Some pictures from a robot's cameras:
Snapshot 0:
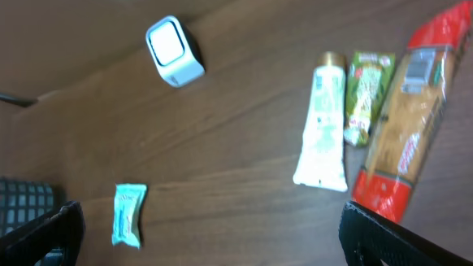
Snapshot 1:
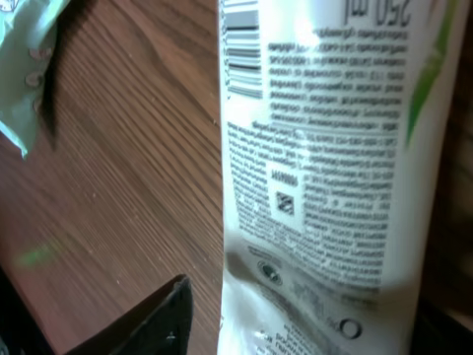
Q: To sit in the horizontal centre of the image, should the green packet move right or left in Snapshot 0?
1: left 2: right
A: 1
